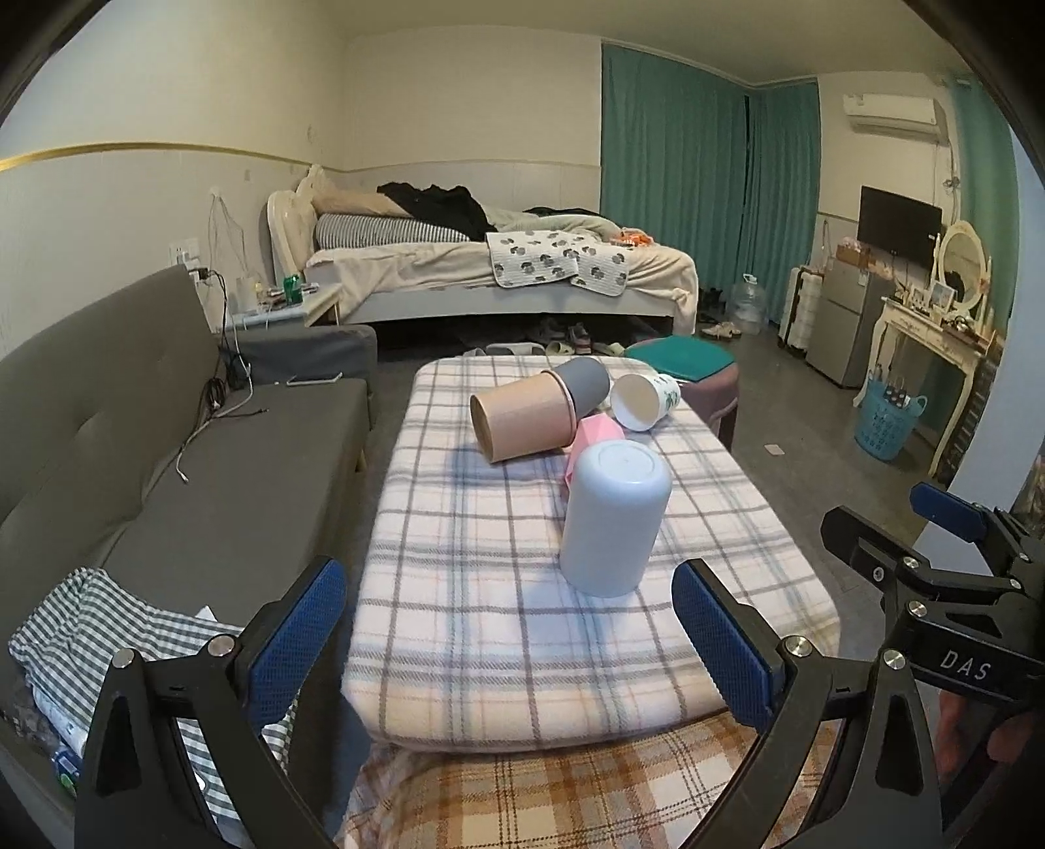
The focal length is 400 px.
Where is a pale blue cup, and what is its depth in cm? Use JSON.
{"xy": [614, 516], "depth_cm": 24.3}
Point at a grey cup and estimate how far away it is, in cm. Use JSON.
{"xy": [584, 383], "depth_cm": 46.8}
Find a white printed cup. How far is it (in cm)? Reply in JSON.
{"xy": [643, 400], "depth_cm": 46.5}
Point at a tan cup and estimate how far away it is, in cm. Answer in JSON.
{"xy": [522, 425], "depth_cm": 39.0}
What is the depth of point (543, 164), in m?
2.708
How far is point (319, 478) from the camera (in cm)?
72.1
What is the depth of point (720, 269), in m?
3.333
